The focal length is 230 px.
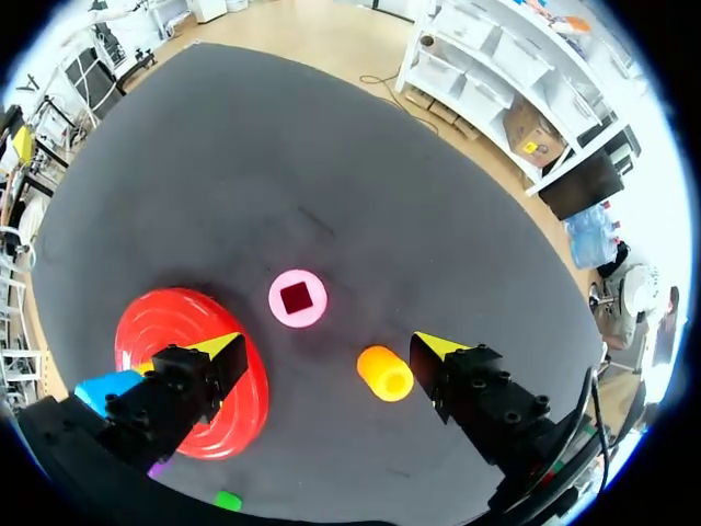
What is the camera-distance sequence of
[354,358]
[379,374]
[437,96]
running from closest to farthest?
[379,374] → [354,358] → [437,96]

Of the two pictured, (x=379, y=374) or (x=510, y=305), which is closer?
(x=379, y=374)

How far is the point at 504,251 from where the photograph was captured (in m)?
0.205

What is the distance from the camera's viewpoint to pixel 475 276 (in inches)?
7.77

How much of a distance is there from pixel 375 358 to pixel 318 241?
10.5 centimetres

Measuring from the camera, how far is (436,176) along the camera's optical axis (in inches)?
8.53

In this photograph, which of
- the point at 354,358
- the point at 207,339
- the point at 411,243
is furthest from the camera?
the point at 411,243

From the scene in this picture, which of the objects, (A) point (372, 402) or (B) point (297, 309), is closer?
(B) point (297, 309)

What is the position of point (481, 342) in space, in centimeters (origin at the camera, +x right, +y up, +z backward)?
(14.3, -8.5, -18.4)

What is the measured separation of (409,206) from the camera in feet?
0.681

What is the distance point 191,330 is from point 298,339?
0.294 ft

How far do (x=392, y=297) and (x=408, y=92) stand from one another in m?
1.461

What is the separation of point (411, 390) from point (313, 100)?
1.064ft

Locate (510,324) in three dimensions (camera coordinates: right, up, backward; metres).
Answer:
(0.187, -0.074, -0.189)

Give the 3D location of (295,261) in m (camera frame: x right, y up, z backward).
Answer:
(-0.035, -0.004, -0.192)

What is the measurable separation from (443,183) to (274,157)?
17.5 cm

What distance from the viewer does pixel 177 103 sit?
226 mm

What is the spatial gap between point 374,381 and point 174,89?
46.9 centimetres

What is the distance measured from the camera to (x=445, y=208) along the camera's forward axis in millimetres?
210

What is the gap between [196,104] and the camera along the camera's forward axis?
225mm

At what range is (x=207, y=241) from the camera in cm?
19.0

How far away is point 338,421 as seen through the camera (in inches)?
6.49

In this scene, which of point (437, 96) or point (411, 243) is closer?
point (411, 243)
